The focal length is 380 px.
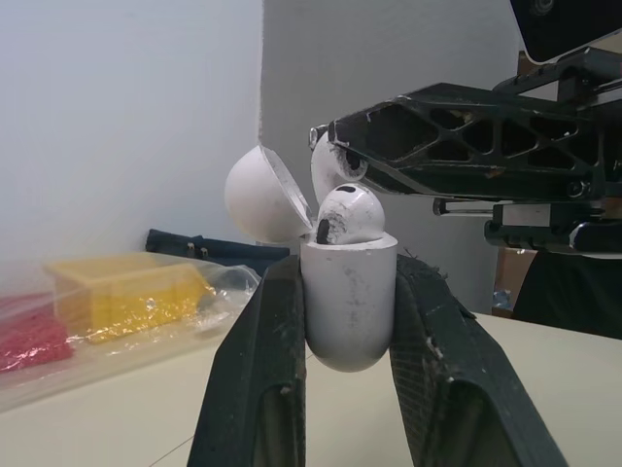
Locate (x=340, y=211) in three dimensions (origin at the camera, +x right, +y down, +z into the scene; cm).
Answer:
(0.6, -0.5, 7.8)

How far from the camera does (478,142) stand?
0.096 metres

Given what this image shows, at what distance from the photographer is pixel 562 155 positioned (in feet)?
0.347

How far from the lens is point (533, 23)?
12.1 cm

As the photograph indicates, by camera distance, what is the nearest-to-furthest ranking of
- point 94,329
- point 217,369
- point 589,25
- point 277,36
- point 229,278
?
point 217,369 → point 589,25 → point 94,329 → point 229,278 → point 277,36

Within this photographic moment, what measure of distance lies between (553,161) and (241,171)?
0.285 feet

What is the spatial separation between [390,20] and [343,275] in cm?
84.2

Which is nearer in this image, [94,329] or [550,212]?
[550,212]

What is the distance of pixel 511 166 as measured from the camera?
9.9cm

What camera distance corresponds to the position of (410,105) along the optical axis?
0.085m

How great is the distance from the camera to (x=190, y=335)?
1.505ft

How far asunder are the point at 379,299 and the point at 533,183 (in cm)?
6.3

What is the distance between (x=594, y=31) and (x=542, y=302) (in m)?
0.863

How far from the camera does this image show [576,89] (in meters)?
0.108

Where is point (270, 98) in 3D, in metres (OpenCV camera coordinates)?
(-0.094, -0.316, 0.874)

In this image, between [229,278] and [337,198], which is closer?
[337,198]

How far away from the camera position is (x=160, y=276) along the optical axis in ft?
1.613

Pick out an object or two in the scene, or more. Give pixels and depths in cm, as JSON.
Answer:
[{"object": "earbud case", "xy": [351, 302], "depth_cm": 7.4}, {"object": "lid", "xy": [262, 196], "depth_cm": 8.4}]
